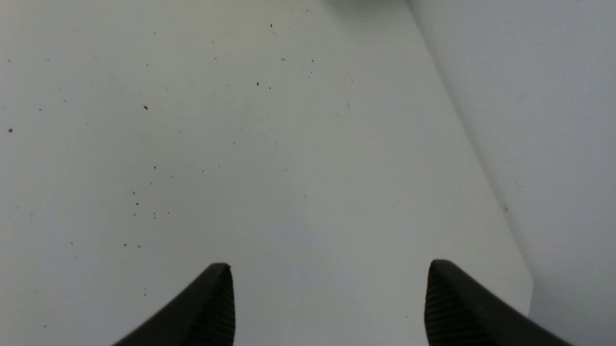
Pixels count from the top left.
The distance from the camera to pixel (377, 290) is 0.336 meters.
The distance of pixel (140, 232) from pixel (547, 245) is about 0.565 meters.
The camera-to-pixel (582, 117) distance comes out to 0.515 meters.
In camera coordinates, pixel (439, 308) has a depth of 0.107 meters.
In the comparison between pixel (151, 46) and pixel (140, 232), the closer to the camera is pixel (140, 232).
